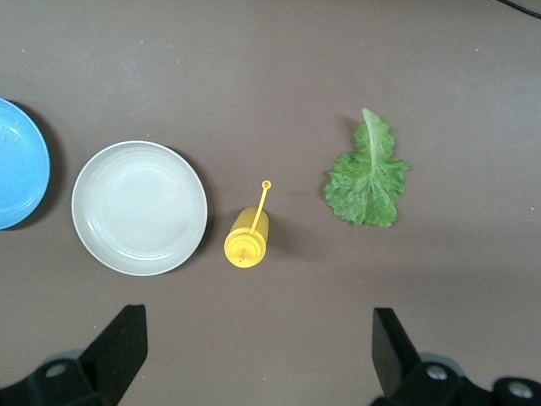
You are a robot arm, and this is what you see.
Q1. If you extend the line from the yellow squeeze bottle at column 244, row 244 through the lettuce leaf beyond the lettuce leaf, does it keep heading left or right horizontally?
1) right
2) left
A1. 1

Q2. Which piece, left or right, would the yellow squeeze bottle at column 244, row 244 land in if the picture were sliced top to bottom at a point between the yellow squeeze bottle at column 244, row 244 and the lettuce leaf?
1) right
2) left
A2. 2

